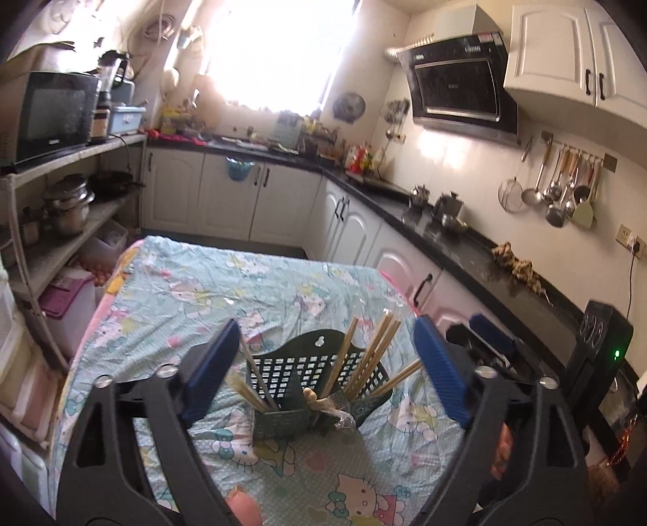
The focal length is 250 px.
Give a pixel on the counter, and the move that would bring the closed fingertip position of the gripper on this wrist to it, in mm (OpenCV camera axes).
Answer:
(194, 291), offset (-277, 38, 355)

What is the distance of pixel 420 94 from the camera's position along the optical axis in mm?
1350

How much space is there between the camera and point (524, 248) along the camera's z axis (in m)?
0.872

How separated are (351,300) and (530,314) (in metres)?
0.509

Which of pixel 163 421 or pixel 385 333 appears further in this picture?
pixel 385 333

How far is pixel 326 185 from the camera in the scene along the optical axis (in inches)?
64.23

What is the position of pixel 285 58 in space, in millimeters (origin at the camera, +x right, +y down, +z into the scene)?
(-332, -1763, 1666)

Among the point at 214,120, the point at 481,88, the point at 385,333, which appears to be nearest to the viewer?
the point at 385,333

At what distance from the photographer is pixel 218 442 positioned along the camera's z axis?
0.794ft

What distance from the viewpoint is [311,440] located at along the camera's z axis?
0.290m

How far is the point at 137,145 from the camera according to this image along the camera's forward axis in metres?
1.127

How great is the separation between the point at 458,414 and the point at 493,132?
4.578ft

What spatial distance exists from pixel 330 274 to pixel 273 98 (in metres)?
1.867

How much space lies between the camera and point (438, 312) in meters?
0.703

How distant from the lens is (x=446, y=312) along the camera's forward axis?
676 mm

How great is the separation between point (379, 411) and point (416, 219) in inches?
33.31

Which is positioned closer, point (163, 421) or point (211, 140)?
point (163, 421)

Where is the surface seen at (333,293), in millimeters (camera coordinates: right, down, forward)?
(26, 91, 641)
